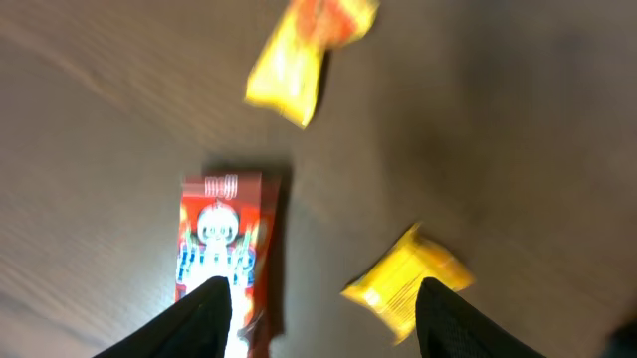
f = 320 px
Point to the red snack packet, then give the depth in inches. Answer: (224, 250), 9.1 inches
Locate a blurred yellow-orange packet with one point. Answer: (304, 50)
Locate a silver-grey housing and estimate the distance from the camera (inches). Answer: Can't see any silver-grey housing.
How far away does the surface at (205, 53) sit from the point where this was shot? Answer: 11.5 inches.
Give a pixel on a yellow packet, and its distance along the optical axis in inches. Answer: (408, 278), 10.0 inches
